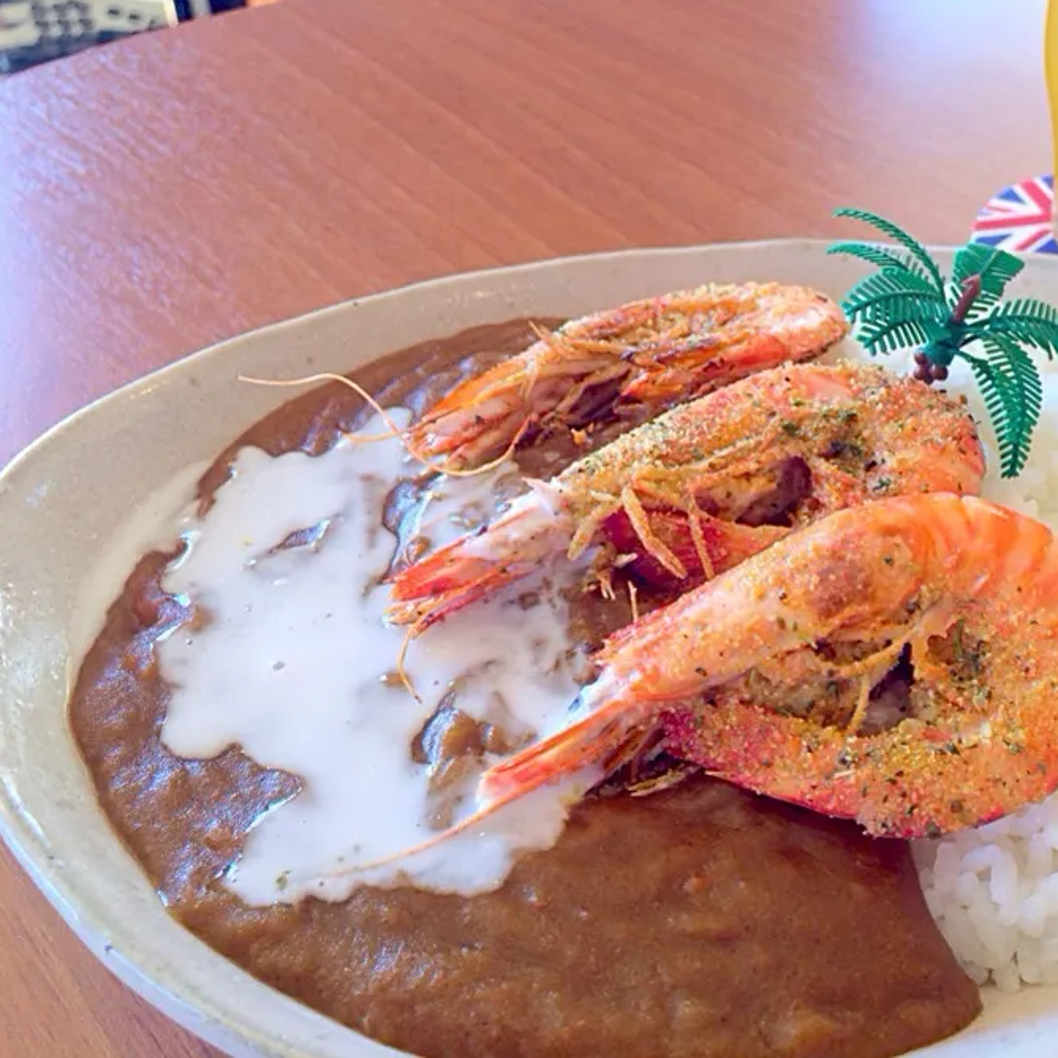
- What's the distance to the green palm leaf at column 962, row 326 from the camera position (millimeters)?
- about 381 mm
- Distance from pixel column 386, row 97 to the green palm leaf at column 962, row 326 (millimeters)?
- about 231 mm
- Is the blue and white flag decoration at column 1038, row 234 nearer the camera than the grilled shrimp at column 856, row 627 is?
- no
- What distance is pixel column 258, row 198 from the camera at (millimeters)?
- about 492 mm
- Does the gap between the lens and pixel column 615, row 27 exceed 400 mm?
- yes
